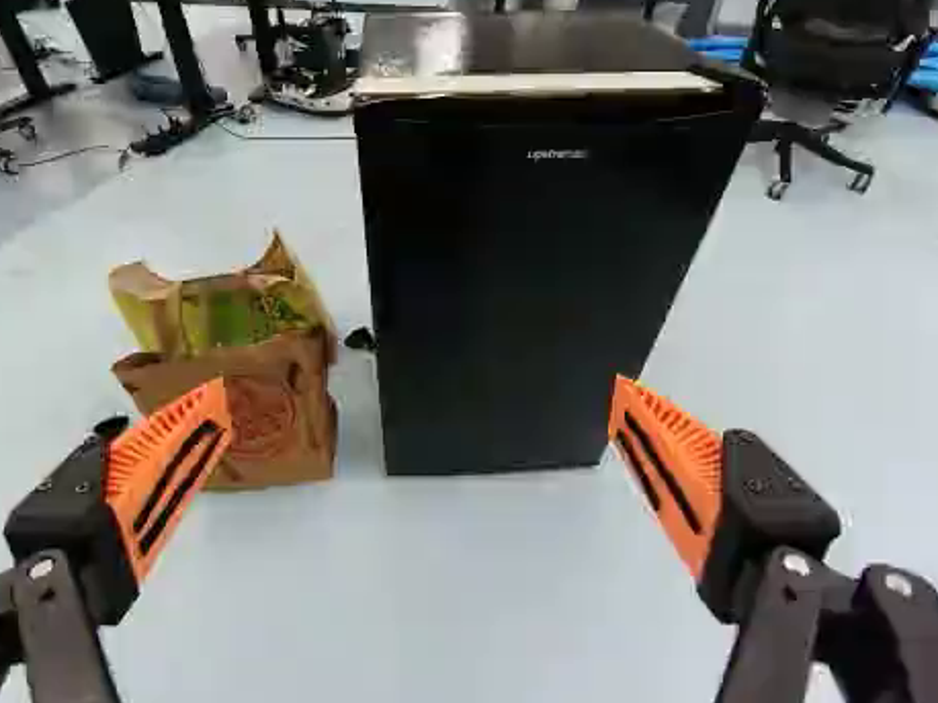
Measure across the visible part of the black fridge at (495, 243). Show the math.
True span ≈ 45.1 cm
Endpoints: (365, 243), (699, 243)
Apparent span = 699 − 365 = 334 px
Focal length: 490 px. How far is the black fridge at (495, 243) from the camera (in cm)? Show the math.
Distance = focal length × true span / apparent span = 490 × 45.1 / 334 = 66.2 cm
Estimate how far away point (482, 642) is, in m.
0.82
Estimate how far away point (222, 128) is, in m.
2.41
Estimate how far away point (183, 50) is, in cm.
209.7
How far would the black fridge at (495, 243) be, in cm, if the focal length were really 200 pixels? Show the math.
Distance = focal length × true span / apparent span = 200 × 45.1 / 334 = 27.0 cm
